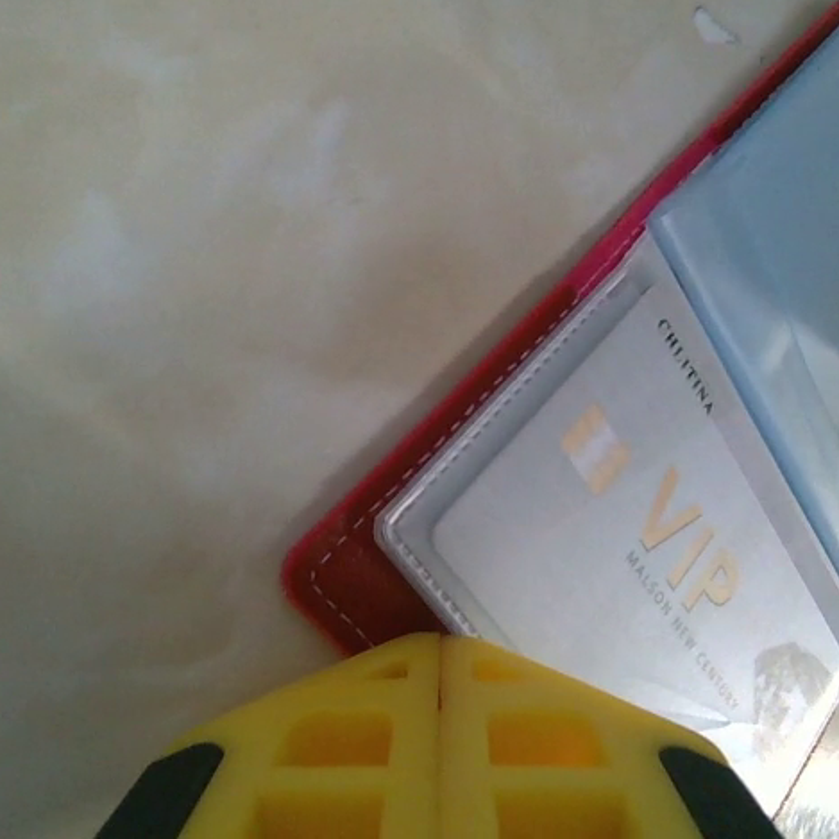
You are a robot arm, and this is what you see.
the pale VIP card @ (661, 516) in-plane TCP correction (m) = right by 0.033; up by 0.012
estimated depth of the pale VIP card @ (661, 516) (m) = 0.106
